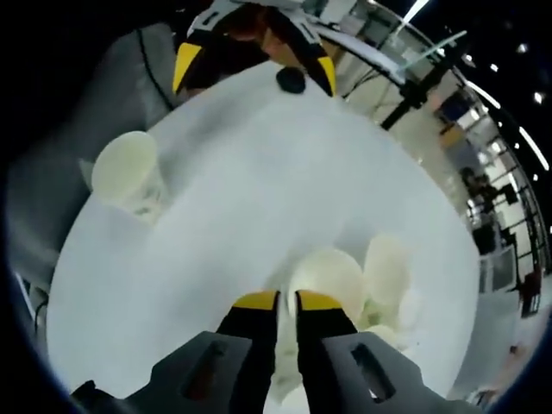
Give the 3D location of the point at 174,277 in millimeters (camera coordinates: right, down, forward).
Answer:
(-118, 72, 160)

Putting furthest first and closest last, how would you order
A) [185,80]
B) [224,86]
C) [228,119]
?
[224,86]
[228,119]
[185,80]

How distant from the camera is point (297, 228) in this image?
0.750ft

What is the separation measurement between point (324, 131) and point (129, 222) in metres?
0.348

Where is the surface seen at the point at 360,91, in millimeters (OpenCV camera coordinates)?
(1025, -1608, 1964)

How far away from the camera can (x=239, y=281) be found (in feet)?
0.599

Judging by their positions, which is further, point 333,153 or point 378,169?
point 378,169

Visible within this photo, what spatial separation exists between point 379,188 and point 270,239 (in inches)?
9.21

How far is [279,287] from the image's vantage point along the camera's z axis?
0.194 metres

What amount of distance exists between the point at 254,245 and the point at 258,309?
11.9cm

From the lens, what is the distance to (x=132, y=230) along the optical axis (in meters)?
0.157

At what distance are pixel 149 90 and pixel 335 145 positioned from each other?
0.343 m

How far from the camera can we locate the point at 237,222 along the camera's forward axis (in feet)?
0.676

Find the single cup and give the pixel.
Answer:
[125, 166]

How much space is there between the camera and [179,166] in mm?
205

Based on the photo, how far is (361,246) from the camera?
25.3 cm

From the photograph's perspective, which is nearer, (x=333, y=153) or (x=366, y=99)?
(x=333, y=153)

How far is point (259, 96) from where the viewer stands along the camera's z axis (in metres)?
0.305
